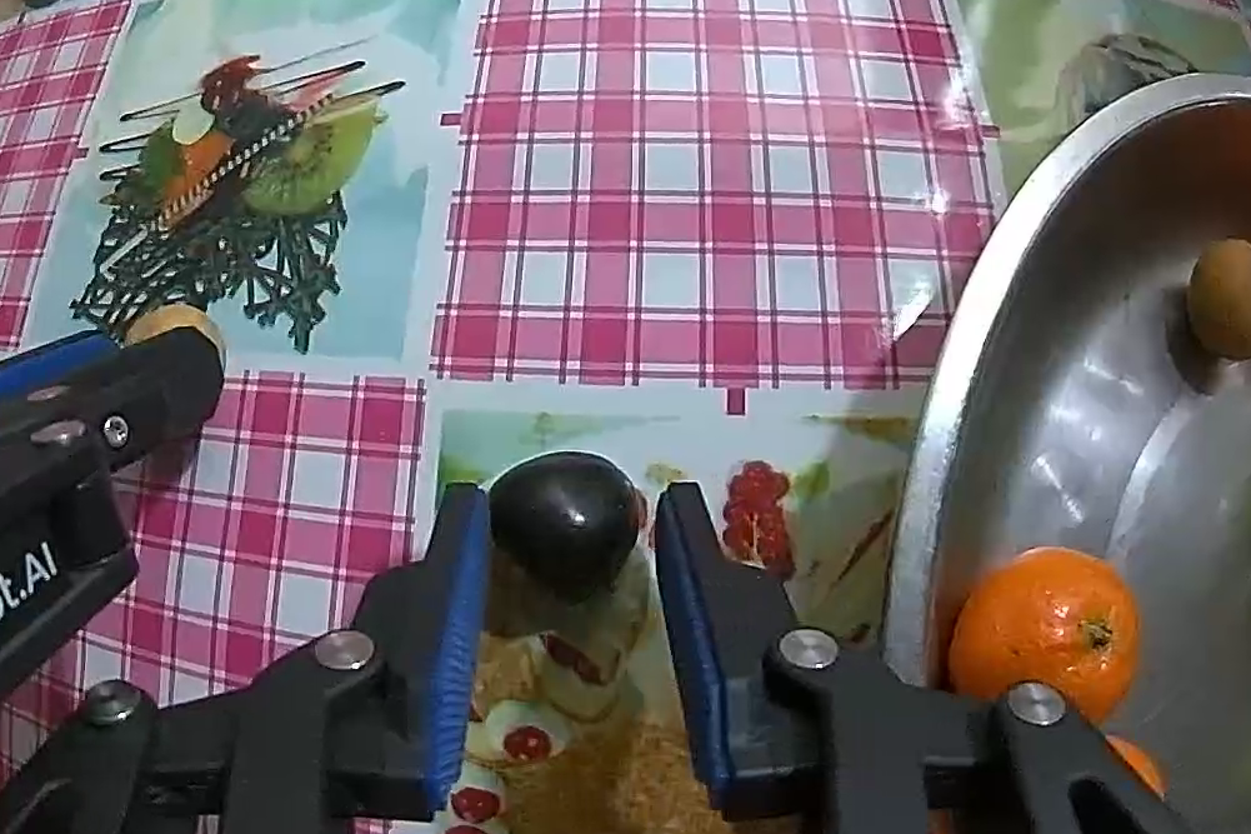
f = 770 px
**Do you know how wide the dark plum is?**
2.6 centimetres

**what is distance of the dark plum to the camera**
12.2 centimetres

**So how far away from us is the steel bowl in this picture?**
11.1 centimetres

